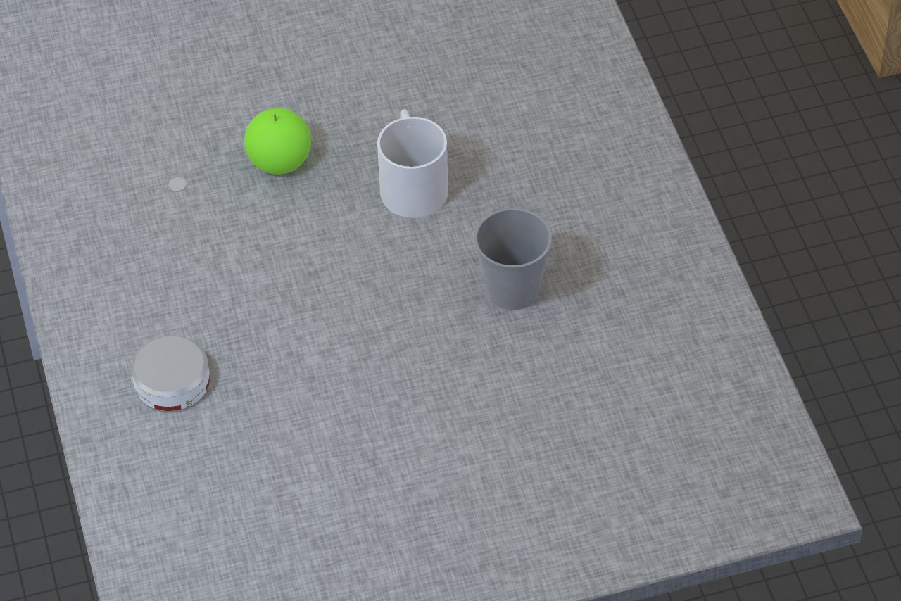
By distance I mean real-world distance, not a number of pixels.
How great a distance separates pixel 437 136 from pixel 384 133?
0.062 m

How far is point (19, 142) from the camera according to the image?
10.123 feet

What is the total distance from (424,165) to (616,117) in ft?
0.946

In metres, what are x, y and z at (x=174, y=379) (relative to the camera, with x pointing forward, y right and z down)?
(2.816, -0.304, 0.087)

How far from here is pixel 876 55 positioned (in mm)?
4133

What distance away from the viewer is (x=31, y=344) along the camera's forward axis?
149.37 inches

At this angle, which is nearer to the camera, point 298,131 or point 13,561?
point 298,131

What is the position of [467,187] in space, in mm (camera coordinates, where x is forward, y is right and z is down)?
(3029, 20, -134)

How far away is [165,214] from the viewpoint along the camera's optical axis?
3011mm

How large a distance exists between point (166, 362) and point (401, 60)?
21.73 inches

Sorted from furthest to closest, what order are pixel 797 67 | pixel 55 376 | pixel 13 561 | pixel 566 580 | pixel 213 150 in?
1. pixel 797 67
2. pixel 13 561
3. pixel 213 150
4. pixel 55 376
5. pixel 566 580

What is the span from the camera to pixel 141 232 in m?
2.994

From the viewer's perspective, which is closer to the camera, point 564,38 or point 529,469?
point 529,469

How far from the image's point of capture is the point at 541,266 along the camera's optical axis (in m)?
2.860

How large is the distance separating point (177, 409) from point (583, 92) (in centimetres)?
66.5

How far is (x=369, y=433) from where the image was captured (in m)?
2.810

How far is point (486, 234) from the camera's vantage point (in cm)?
289.0

